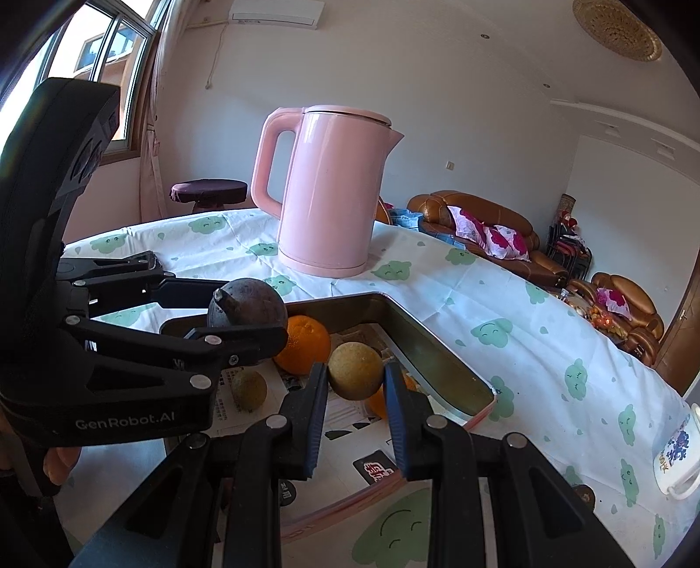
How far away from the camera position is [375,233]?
462 millimetres

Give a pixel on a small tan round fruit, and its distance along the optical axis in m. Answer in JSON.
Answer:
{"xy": [355, 376], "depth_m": 0.111}

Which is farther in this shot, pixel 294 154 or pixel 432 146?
pixel 432 146

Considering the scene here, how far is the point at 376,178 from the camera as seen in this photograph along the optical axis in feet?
1.09

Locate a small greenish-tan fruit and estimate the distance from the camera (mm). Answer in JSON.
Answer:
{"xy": [250, 389], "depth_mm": 157}

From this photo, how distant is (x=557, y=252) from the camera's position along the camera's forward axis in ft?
9.88

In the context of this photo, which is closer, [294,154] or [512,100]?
[294,154]

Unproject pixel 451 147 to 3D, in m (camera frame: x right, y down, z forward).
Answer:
(1.052, -1.658, 2.410)

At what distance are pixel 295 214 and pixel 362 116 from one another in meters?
0.16

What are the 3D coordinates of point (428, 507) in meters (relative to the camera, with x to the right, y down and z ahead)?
(0.046, 0.128, 0.125)

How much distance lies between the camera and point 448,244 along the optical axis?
0.42m

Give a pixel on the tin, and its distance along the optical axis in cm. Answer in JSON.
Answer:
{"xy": [433, 350], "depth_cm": 21.1}

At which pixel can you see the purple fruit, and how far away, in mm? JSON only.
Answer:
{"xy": [245, 306], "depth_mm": 131}

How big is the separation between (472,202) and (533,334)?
2.71m

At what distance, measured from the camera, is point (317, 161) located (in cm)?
30.7

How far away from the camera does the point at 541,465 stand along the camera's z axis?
1.94 inches

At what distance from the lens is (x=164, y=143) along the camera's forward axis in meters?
1.62

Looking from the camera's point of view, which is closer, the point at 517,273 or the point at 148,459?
the point at 148,459

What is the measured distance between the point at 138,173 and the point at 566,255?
4.92 metres

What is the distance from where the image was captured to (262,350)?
0.13 meters

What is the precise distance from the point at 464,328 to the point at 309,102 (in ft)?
7.88
